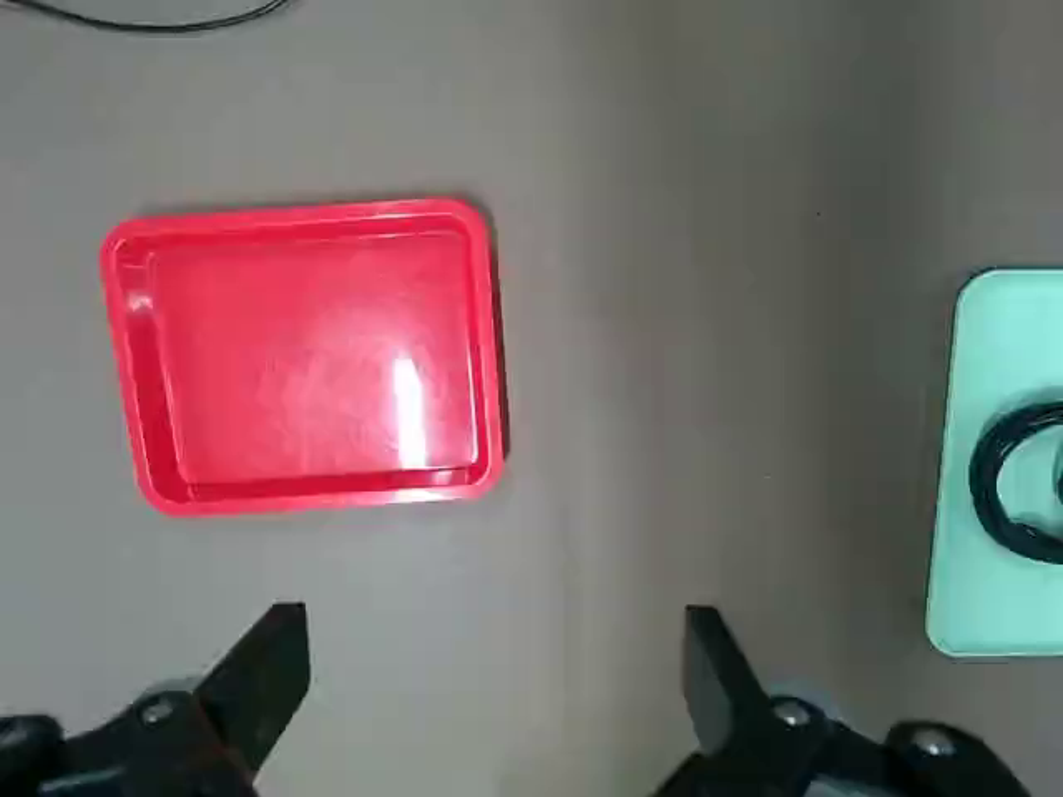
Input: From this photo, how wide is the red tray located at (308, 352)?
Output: 32.9 centimeters
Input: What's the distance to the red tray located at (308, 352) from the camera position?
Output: 57.8 centimeters
